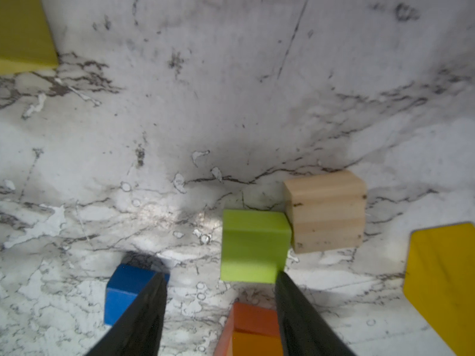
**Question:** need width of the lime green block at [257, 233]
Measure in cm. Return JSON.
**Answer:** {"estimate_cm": 3.0}

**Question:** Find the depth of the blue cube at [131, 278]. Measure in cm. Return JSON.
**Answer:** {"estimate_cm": 10.8}

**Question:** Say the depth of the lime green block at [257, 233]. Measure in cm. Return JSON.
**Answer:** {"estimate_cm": 8.7}

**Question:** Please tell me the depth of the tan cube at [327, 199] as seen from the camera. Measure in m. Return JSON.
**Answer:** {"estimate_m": 0.081}

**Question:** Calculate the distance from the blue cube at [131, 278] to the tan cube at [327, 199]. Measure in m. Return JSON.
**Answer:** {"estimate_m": 0.105}

